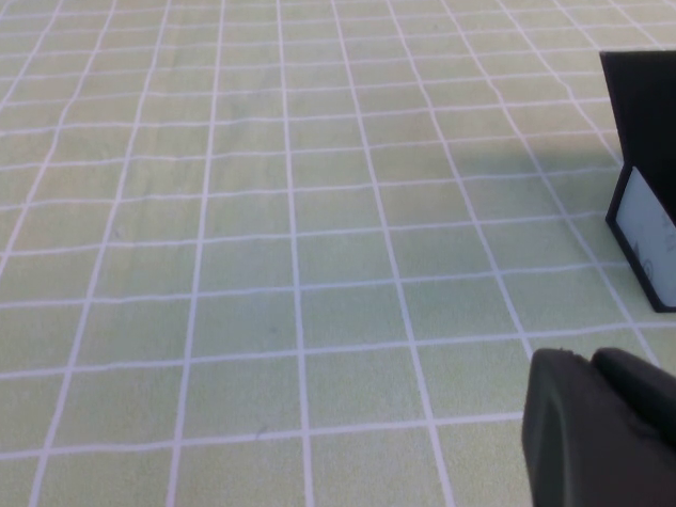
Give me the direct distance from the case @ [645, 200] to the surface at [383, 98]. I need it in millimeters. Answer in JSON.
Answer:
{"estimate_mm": 202}
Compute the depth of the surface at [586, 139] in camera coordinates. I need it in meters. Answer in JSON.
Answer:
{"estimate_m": 0.407}
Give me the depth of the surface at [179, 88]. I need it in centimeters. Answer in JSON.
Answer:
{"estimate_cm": 46.9}
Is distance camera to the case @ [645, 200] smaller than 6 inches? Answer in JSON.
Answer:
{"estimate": false}
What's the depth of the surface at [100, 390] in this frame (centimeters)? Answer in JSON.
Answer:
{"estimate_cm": 27.7}
